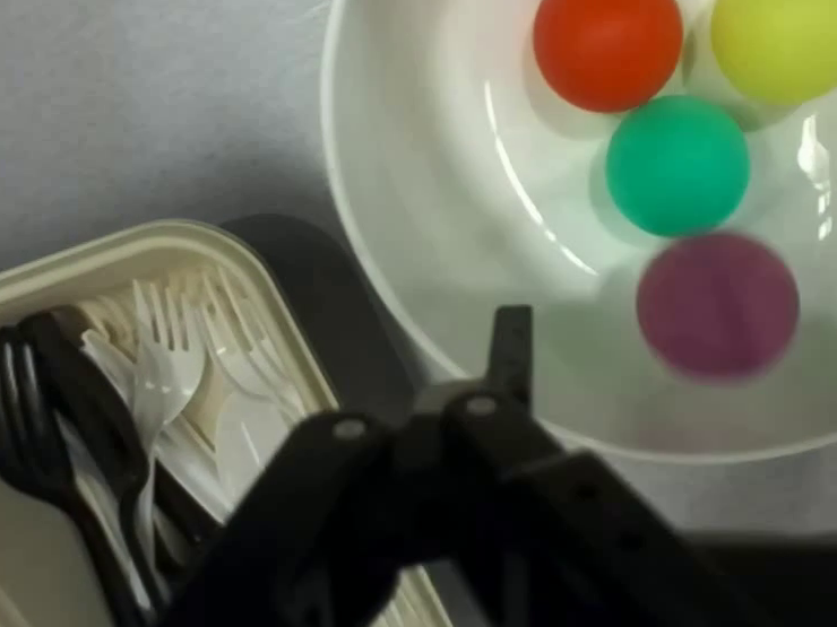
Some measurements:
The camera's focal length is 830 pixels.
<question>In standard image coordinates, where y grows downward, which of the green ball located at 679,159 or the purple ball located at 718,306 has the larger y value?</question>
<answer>the purple ball</answer>
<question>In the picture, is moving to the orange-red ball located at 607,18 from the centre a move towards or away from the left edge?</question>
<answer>away from</answer>
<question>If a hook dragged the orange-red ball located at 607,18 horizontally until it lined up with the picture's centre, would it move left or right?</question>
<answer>left</answer>
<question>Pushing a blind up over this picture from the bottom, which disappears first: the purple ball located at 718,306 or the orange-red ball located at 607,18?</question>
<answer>the purple ball</answer>
